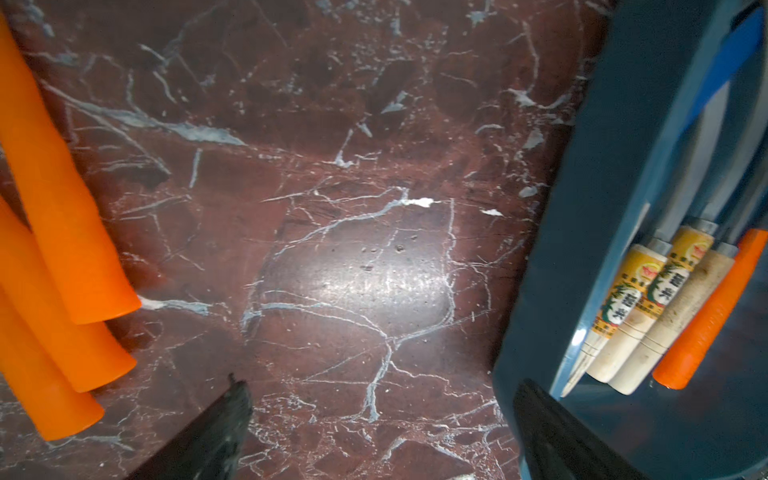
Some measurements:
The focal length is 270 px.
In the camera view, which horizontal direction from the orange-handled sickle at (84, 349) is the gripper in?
right
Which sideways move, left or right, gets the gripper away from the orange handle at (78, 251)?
right
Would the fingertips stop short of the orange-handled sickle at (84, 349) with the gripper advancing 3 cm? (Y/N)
Y
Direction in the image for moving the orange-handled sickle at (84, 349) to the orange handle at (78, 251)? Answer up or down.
up
